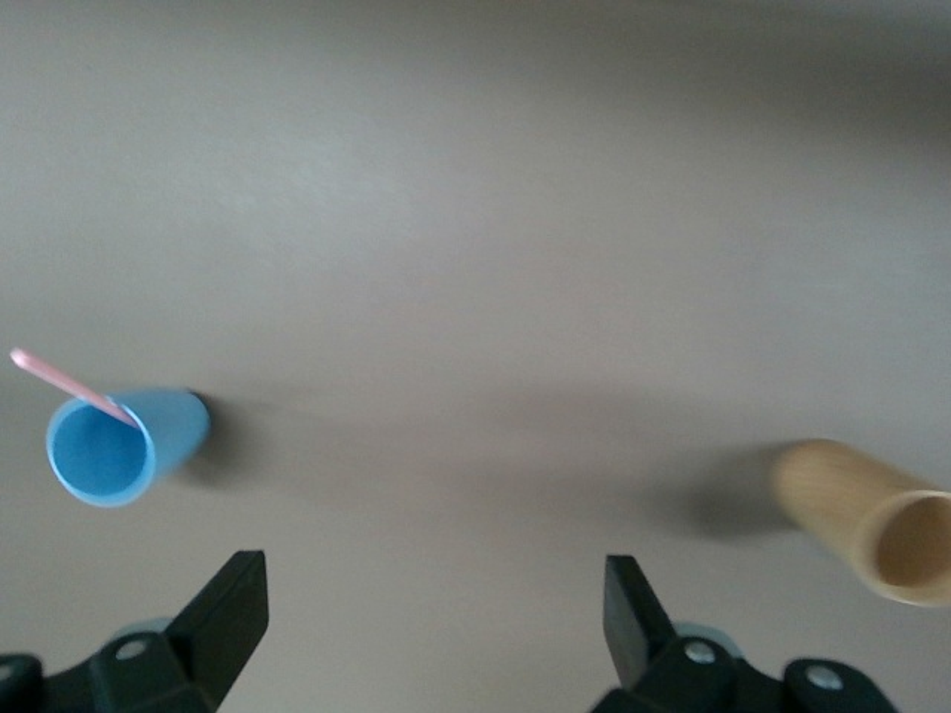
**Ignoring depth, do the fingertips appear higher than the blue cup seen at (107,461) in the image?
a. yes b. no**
b

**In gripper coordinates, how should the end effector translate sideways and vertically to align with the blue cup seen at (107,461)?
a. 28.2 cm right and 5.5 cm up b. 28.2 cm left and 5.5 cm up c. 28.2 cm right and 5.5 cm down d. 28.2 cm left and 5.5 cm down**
d

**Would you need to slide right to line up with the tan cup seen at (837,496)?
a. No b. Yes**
b

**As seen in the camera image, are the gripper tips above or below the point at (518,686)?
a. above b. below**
a

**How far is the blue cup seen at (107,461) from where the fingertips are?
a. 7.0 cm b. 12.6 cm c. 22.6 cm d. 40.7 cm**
d

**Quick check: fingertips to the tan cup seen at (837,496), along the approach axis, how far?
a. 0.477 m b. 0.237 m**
b

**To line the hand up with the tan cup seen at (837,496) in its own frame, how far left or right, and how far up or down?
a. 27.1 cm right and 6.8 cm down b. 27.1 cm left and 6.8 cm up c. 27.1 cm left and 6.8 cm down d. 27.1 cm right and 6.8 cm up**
a

